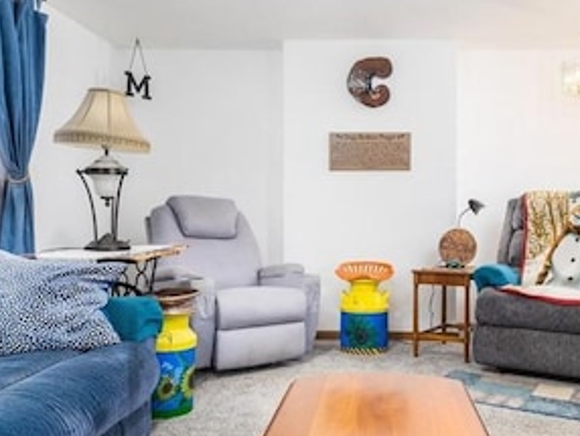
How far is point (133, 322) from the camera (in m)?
2.031
